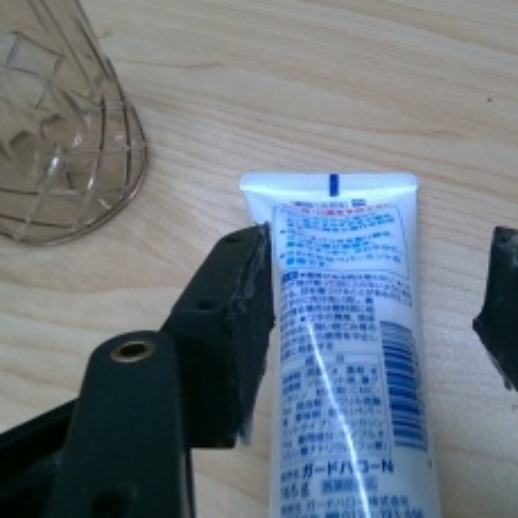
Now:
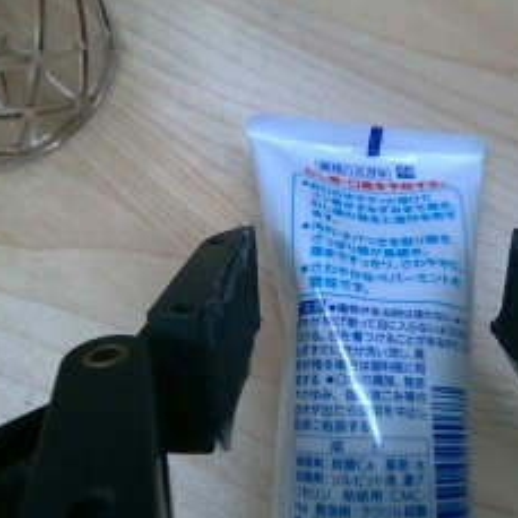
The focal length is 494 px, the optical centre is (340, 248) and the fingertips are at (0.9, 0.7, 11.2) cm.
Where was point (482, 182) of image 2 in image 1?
[418, 206]
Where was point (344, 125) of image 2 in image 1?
[311, 175]
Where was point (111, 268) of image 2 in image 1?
[146, 299]
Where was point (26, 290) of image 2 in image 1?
[82, 322]
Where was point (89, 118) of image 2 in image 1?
[130, 202]
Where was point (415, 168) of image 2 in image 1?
[366, 200]
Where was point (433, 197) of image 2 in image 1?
[378, 213]
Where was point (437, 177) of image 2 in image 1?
[382, 202]
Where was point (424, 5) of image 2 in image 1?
[364, 101]
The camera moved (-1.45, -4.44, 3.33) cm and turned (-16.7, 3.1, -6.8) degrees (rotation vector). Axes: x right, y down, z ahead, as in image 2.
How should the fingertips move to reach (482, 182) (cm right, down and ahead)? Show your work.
In image 1: (418, 206)
Lens distortion: small
With the camera's turn undone = (418, 206) rotated by (16.7, -3.1, 6.8) degrees = (409, 63)
Shift in y = 63 − 182 = -119 px
Pixels from centre = 63 − 248 = -185 px
Depth = (focal length × move down − pixels from centre × move ahead) / shift = (494 × (-4.44) − (-185) × 3.33) / (-119) = (-2193.36 − (-616.05)) / (-119) = -1577.31 / (-119) = 13.3 cm
Right of the camera = (x − centre x) × depth / focal length = (482 − 340) × 13.3 / 494 = 3.8 cm
Down from the camera = (y − centre y) × depth / focal length = (182 − 248) × 13.3 / 494 = -1.8 cm
From the fingertips = (right, down, depth) − fingertips = (3.8, -1.8, 13.3) − (0.9, 0.7, 11.2) = (2.9, -2.5, 2.1) cm
Between the fingers? no
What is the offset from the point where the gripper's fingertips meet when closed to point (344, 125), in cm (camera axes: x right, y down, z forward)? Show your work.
In image 1: (311, 175)
Lens distortion: small
With the camera's turn undone = (311, 175) rotated by (16.7, -3.1, 6.8) degrees = (299, 11)
Shift in y = 11 − 125 = -114 px
Pixels from centre = 11 − 248 = -237 px
Depth = (focal length × move down − pixels from centre × move ahead) / shift = (494 × (-4.44) − (-237) × 3.33) / (-114) = (-2193.36 − (-789.21)) / (-114) = -1404.15 / (-114) = 12.3 cm
Right of the camera = (x − centre x) × depth / focal length = (344 − 340) × 12.3 / 494 = 0.1 cm
Down from the camera = (y − centre y) × depth / focal length = (125 − 248) × 12.3 / 494 = -3.1 cm
From the fingertips = (right, down, depth) − fingertips = (0.1, -3.1, 12.3) − (0.9, 0.7, 11.2) = (-0.8, -3.8, 1.1) cm
Between the fingers? no
